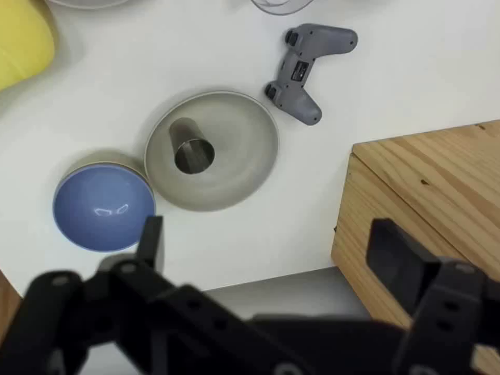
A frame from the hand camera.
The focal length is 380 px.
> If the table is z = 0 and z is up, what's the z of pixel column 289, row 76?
28 mm
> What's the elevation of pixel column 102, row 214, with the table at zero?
52 mm
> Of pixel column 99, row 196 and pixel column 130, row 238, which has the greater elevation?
pixel column 130, row 238
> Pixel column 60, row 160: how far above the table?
0 mm
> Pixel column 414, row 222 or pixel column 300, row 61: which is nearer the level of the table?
pixel column 300, row 61
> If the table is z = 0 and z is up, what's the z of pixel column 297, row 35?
21 mm
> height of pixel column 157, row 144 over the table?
15 mm
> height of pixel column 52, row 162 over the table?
0 mm
